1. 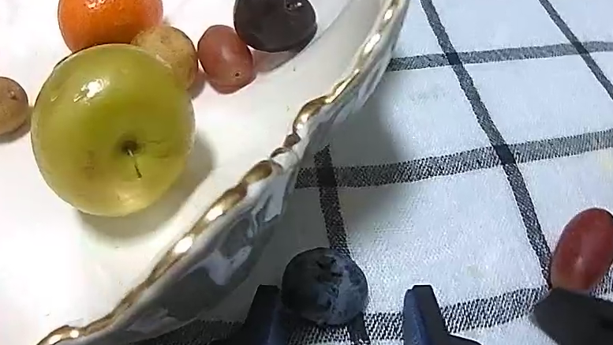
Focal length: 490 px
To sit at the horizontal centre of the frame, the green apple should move right.
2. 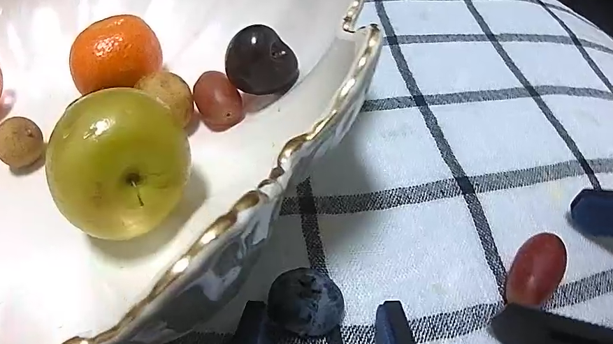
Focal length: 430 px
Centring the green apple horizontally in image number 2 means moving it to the right.
